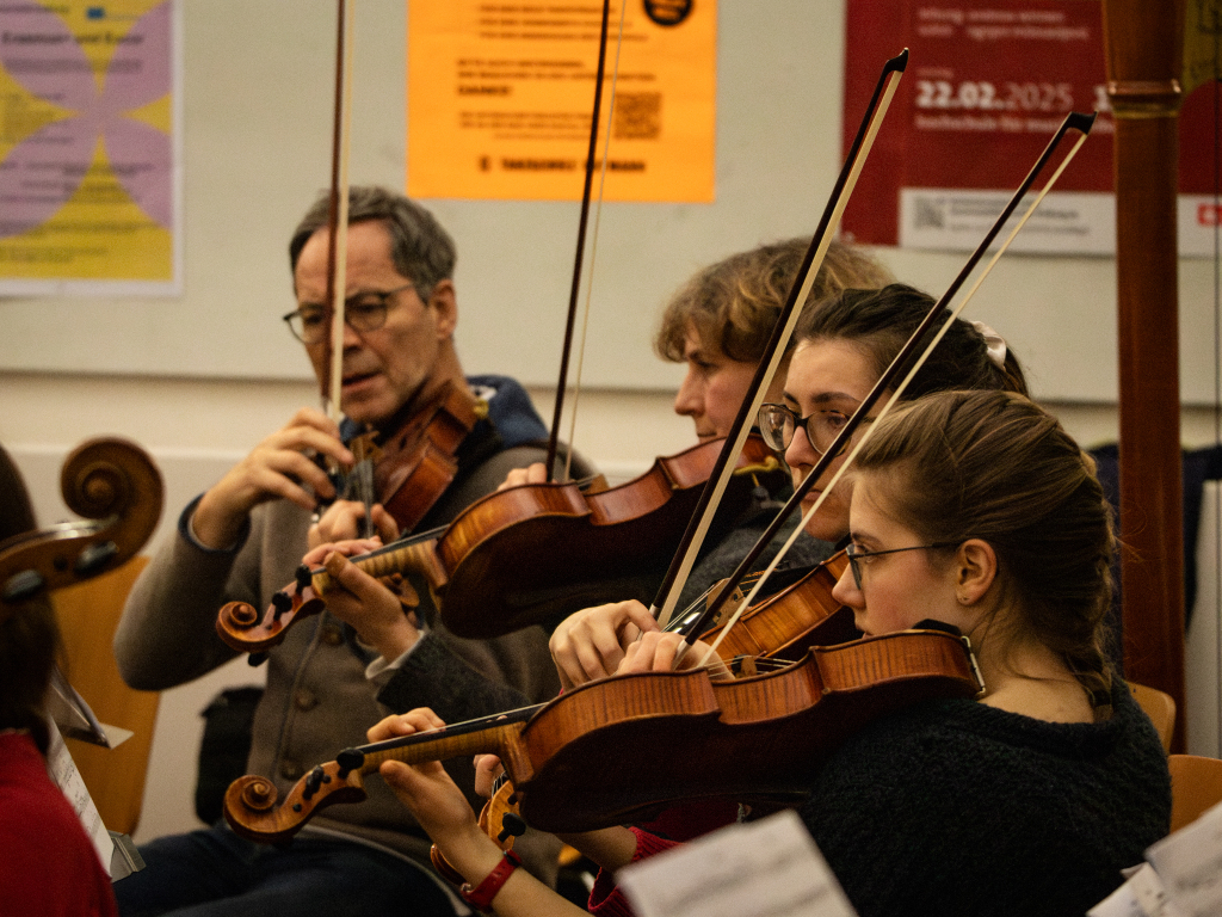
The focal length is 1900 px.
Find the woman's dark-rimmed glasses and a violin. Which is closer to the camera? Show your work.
Woman's dark-rimmed glasses: at (810, 424), depth: about 169.2 cm
Violin: at (659, 727), depth: about 136.6 cm
Compare the depths: 136.6 < 169.2
Closer: violin
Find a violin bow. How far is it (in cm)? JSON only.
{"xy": [777, 342], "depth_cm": 157.2}
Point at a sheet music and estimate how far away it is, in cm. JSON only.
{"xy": [79, 797], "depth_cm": 145.9}
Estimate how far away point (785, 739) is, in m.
1.40
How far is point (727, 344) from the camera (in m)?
1.94
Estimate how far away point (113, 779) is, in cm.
235.0
